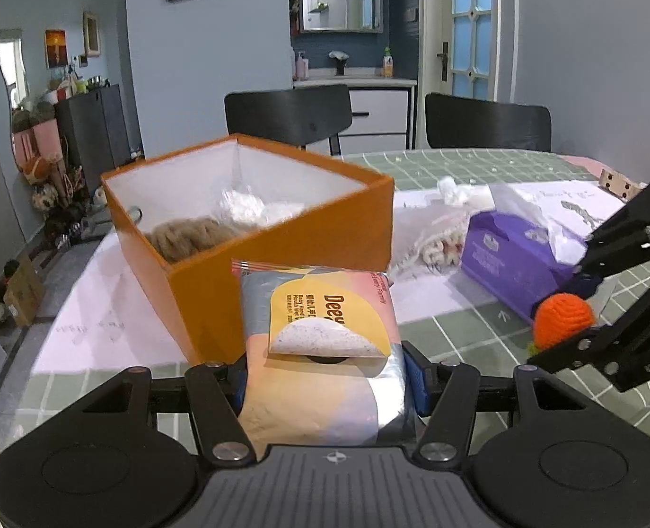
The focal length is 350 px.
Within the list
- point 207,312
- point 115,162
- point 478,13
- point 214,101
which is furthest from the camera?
point 115,162

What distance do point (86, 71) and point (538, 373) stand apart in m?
4.166

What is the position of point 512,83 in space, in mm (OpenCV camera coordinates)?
(763, -742, 1158)

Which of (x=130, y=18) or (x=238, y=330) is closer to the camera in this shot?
(x=238, y=330)

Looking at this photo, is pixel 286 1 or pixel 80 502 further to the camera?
pixel 286 1

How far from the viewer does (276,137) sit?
104.5 centimetres

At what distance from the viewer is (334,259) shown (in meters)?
0.294

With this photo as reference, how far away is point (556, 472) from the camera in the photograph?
0.045 meters

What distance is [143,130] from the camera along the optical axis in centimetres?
177.2

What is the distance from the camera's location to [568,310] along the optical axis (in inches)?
6.78

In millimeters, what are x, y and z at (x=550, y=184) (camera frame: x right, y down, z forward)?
(477, -169, 624)

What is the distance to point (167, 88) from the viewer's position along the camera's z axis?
1.667 m

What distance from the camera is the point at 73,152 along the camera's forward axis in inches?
89.55

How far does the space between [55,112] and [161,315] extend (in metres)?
2.940

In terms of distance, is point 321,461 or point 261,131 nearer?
point 321,461

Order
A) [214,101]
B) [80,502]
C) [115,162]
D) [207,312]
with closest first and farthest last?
[80,502], [207,312], [214,101], [115,162]

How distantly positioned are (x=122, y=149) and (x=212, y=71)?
7.101ft

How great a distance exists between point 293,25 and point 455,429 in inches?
100.11

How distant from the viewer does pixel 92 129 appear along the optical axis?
2490mm

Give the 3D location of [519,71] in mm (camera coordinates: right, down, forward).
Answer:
(778, -778, 1107)

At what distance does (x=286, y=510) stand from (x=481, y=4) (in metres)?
2.021

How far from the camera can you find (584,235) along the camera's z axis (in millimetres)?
442

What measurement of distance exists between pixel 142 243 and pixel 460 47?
6.720 feet
